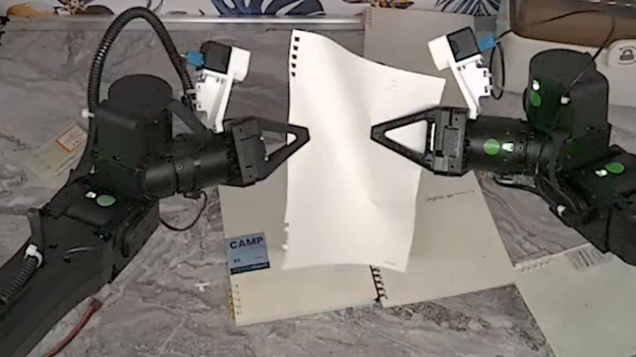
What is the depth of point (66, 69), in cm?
118.1
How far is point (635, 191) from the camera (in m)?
0.596
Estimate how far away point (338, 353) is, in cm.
88.6
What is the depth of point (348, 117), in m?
0.772
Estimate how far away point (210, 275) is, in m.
0.944
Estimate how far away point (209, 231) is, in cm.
99.1
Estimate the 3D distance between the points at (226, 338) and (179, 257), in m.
0.130
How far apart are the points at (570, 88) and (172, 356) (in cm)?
57.5
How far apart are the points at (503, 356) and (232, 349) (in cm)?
33.4
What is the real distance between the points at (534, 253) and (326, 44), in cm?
44.2
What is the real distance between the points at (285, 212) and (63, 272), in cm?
26.5
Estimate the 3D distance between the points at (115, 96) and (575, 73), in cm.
40.5
